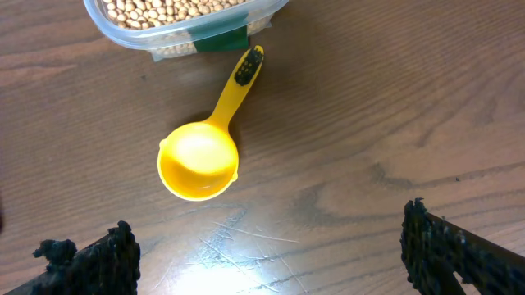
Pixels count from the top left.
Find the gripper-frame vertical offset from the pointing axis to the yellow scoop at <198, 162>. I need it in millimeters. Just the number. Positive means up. -36
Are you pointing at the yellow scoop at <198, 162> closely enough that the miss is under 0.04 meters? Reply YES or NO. NO
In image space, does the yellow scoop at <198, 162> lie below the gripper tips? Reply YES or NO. NO
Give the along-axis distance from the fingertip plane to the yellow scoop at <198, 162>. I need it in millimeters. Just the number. 129
